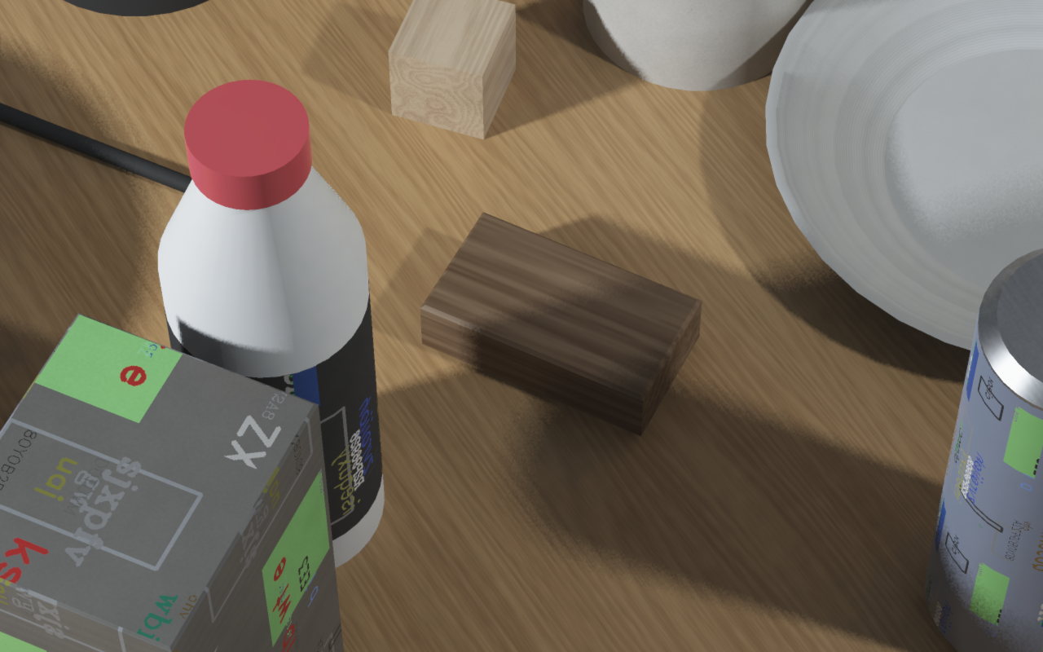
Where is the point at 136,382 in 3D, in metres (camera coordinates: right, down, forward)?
(-0.094, 0.014, 0.745)

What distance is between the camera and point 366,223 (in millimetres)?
929

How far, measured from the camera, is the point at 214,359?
0.773 m

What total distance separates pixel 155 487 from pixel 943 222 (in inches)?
11.75

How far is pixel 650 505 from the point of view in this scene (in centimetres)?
87.1

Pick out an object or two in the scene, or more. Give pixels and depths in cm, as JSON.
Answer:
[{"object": "bottle", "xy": [279, 284], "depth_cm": 75.4}]

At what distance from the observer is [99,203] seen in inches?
36.77

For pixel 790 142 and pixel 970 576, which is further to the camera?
pixel 790 142

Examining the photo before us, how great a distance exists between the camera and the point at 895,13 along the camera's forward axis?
0.958 m

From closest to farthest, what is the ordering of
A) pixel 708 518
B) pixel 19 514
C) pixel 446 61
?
pixel 19 514
pixel 708 518
pixel 446 61

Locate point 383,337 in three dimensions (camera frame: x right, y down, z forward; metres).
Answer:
(-0.041, 0.003, 0.905)

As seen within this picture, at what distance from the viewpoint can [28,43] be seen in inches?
38.23

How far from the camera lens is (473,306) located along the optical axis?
886 mm

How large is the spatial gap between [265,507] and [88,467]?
0.043 m

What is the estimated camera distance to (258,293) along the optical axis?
75.4cm

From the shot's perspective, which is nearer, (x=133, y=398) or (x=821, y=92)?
(x=133, y=398)
